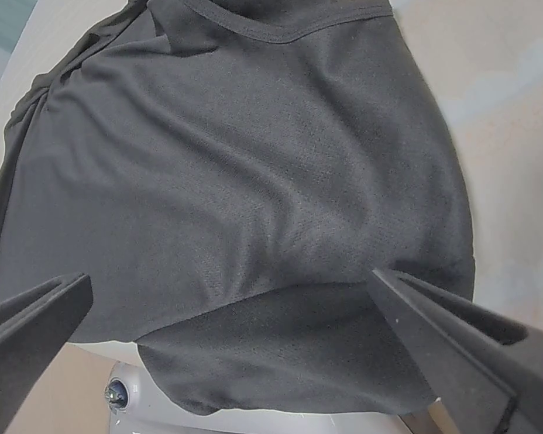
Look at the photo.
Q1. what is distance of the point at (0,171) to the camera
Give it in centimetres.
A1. Looks like 37.0 cm.

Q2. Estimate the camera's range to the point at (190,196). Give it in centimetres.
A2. Close to 18.2 cm.

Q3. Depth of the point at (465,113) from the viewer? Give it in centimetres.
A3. About 12.1 cm.

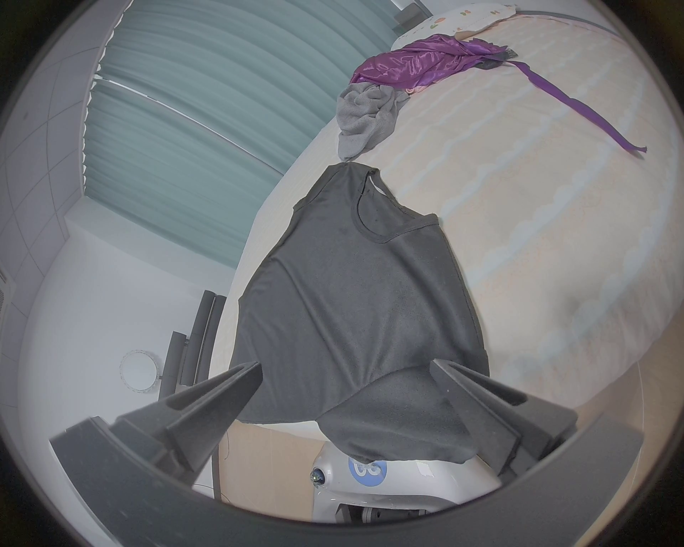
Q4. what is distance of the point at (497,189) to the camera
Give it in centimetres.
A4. Looks like 13.3 cm.

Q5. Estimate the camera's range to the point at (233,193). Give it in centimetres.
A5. Close to 163.6 cm.

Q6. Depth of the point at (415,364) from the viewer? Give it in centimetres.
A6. About 13.3 cm.

